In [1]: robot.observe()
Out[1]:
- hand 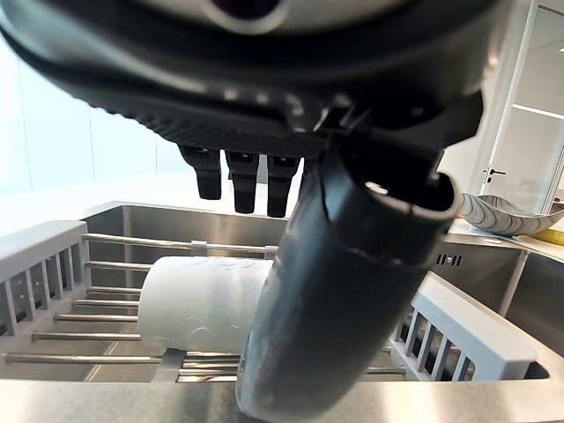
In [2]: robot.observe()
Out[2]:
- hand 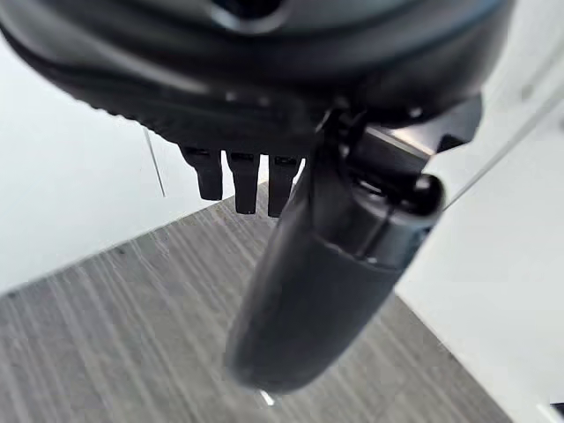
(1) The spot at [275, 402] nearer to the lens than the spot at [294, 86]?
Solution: no
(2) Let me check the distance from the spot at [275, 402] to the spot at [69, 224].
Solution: approx. 54.3 centimeters
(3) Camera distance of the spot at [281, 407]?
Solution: approx. 55.5 centimeters
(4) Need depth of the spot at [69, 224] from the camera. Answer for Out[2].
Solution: approx. 51.7 centimeters
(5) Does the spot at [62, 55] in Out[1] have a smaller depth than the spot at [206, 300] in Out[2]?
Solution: yes
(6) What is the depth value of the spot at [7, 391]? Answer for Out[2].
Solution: approx. 50.5 centimeters
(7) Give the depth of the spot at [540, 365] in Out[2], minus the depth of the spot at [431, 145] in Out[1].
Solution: 60.0 centimeters
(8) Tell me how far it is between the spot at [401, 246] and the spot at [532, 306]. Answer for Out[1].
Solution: approx. 59.2 centimeters
